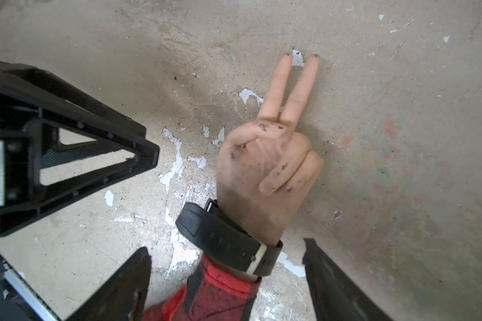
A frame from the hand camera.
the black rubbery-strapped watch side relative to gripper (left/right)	Left
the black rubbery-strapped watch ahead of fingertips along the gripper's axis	3.8 cm
